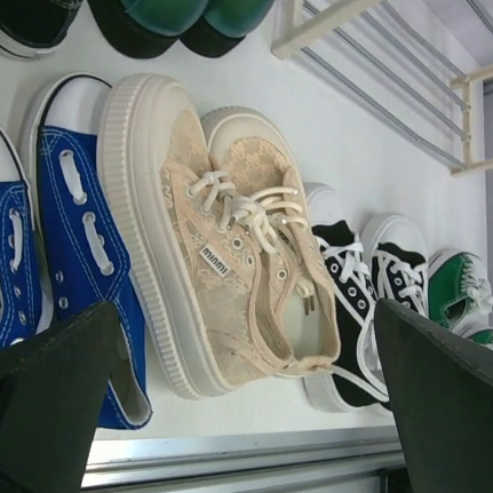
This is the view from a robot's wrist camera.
> Measuring sideways from the black-and-white sneaker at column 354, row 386, which edge of the frame, left or right, could a ruler reach in the shortest distance?
(A) left (B) right
B
> Suppose two grippers wait at opposite side edges of the image. Which one, left or right, has the longer reach to the black-and-white sneaker?
(A) right (B) left
B
